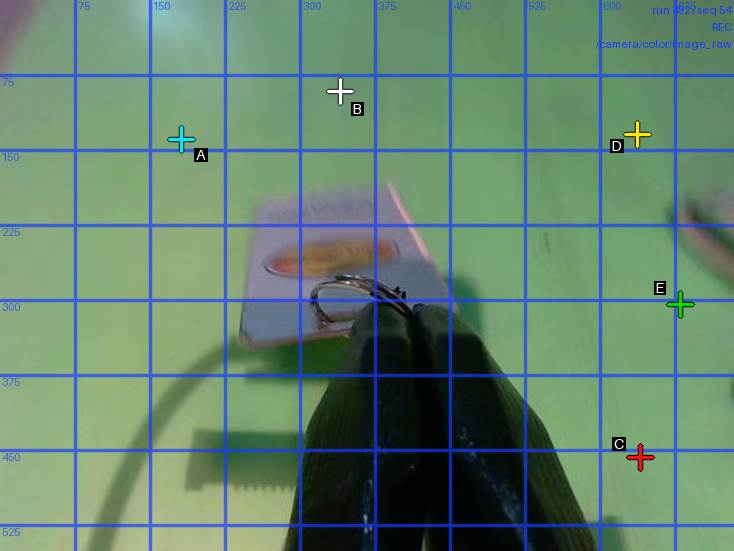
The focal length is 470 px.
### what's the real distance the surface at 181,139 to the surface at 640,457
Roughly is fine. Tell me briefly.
Somewhere around 18 cm.

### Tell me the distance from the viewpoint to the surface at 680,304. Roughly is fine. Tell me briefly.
Approximately 15 cm.

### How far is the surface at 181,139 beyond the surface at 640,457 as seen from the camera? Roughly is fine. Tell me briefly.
Approximately 4 cm.

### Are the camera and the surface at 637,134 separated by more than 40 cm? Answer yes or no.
no

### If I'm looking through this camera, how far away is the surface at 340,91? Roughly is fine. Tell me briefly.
Close to 18 cm.

